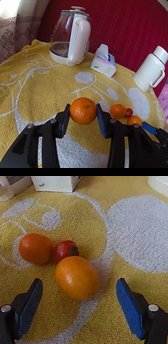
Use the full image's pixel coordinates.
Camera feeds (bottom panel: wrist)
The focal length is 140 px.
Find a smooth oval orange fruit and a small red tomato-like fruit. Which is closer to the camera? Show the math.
Smooth oval orange fruit: pixel (76, 277), depth ≈ 11.6 cm
Small red tomato-like fruit: pixel (65, 250), depth ≈ 14.5 cm
Compare the depths: 11.6 < 14.5
Closer to the camera: smooth oval orange fruit
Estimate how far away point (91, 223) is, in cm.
19.4
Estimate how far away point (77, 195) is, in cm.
25.1
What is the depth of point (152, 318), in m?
0.066
